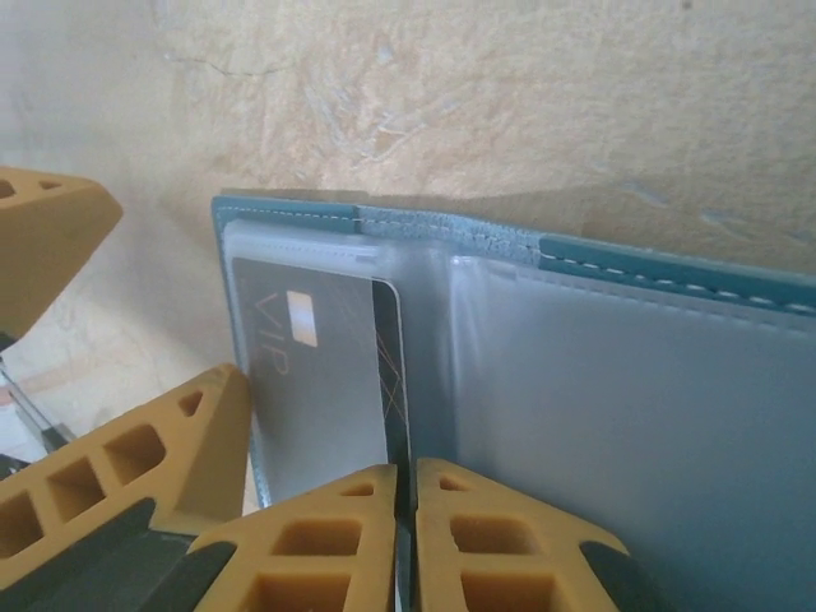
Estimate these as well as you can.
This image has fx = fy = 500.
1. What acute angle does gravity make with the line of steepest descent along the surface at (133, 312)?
90 deg
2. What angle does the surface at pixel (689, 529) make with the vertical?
86 deg
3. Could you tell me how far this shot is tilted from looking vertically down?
46 deg
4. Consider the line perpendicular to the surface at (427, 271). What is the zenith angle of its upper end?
30 deg
